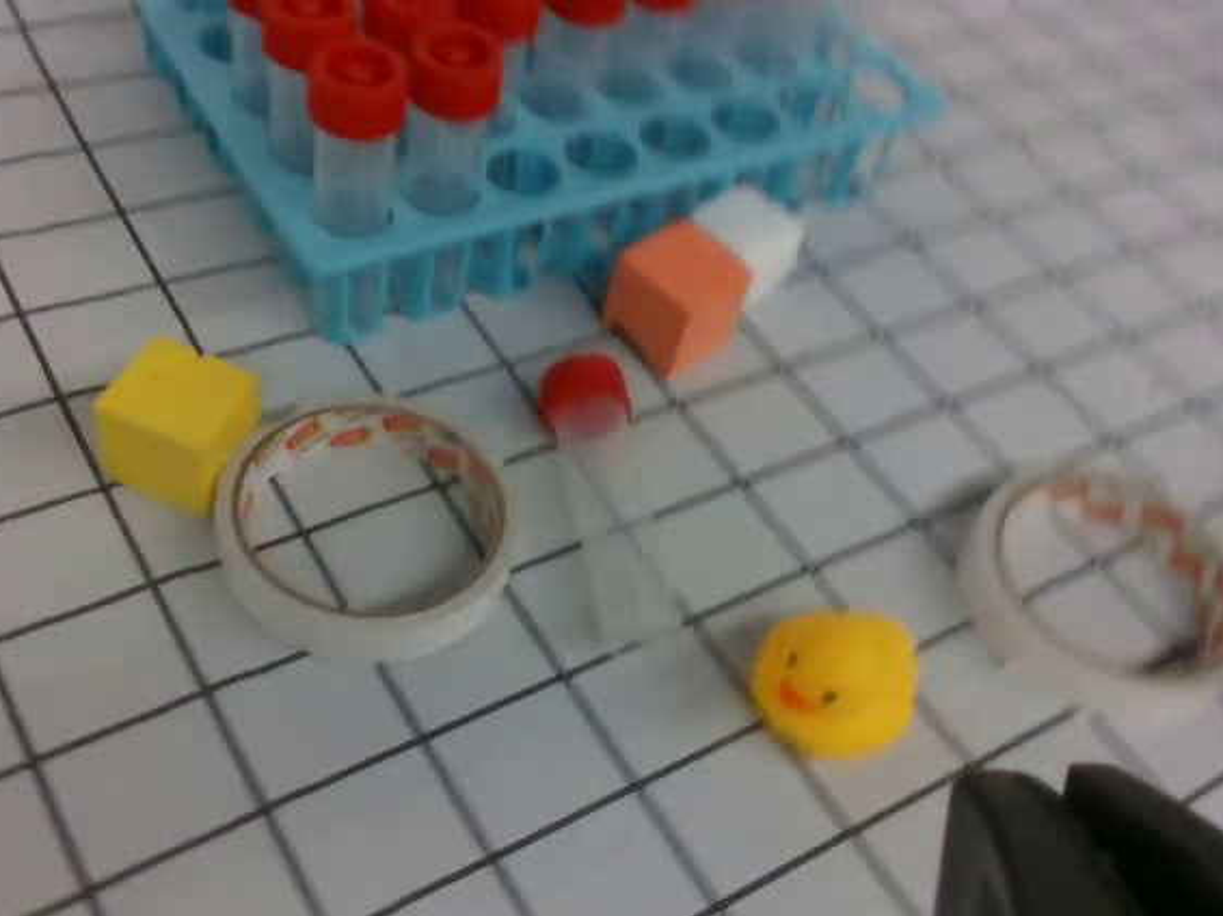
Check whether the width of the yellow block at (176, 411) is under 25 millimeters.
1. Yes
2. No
2
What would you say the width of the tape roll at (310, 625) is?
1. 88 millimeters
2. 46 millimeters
1
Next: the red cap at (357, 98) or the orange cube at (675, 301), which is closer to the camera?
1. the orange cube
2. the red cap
2
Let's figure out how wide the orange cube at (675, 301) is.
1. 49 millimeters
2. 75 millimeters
1
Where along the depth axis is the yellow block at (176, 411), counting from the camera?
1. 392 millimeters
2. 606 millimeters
1
